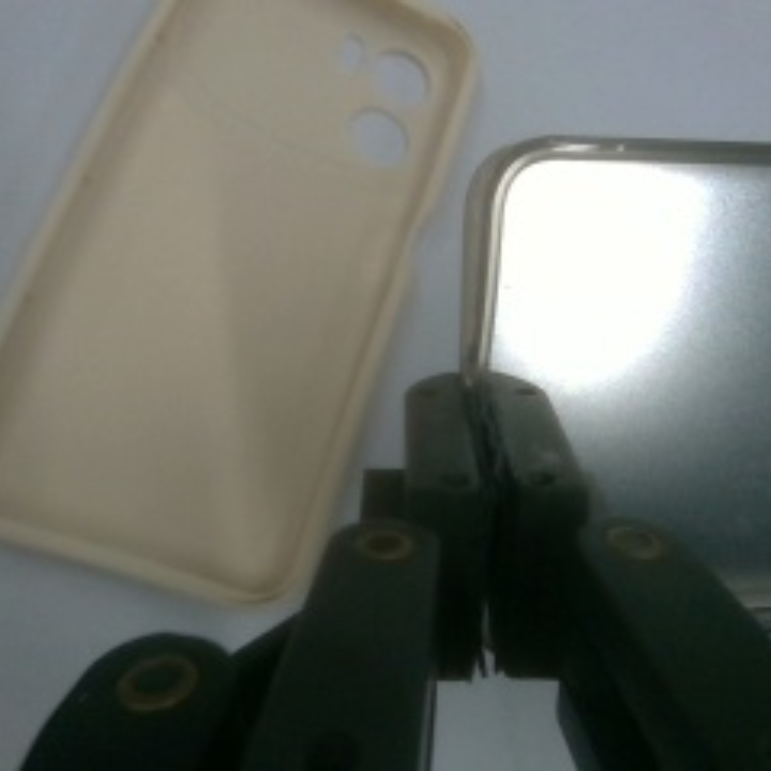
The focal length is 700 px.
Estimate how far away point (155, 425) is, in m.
0.16
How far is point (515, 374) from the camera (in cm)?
9.9
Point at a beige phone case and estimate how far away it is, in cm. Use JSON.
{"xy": [146, 457], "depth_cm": 16.1}
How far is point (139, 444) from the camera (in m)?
0.16
